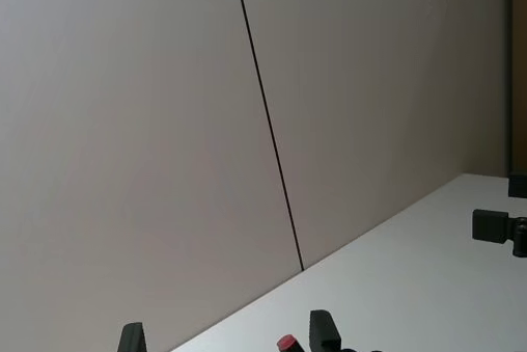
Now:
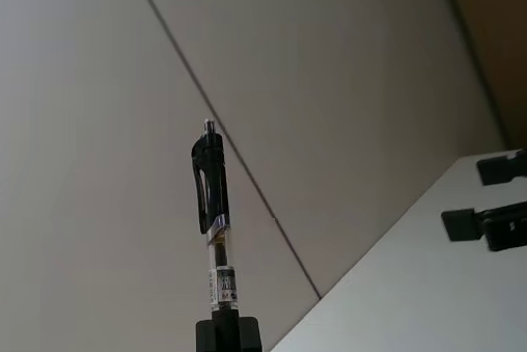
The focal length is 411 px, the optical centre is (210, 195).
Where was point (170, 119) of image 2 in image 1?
[211, 57]
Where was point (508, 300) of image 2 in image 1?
[482, 313]
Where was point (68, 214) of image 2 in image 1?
[89, 124]
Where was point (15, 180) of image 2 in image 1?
[43, 74]
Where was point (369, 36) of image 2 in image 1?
[419, 30]
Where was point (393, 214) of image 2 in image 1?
[388, 210]
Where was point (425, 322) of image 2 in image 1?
[400, 314]
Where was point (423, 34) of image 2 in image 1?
[468, 44]
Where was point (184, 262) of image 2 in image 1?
[187, 202]
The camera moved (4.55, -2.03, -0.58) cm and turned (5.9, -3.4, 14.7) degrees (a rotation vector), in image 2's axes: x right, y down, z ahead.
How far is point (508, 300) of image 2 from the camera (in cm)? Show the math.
In image 1: (482, 313)
Lens distortion: small
Without the rotation = (482, 313) rotated by (-5.9, 3.4, -14.7) degrees = (555, 284)
Parallax in x = 555 - 508 = 47 px
Pixels from centre = 555 - 210 = 345 px
Depth = (focal length × move right - pixels from centre × move ahead) / parallax = (411 × 4.55 - 345 × (-0.58)) / 47 = (1870.05 - (-200.1)) / 47 = 2070.15 / 47 = 44.0 cm
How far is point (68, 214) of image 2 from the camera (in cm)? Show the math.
In image 1: (89, 124)
Lens distortion: small
Without the rotation = (89, 124) rotated by (-5.9, 3.4, -14.7) degrees = (107, 196)
Parallax in x = 107 - 68 = 39 px
Pixels from centre = 107 - 210 = -103 px
Depth = (focal length × move right - pixels from centre × move ahead) / parallax = (411 × 4.55 - (-103) × (-0.58)) / 39 = (1870.05 - 59.74) / 39 = 1810.31 / 39 = 46.4 cm
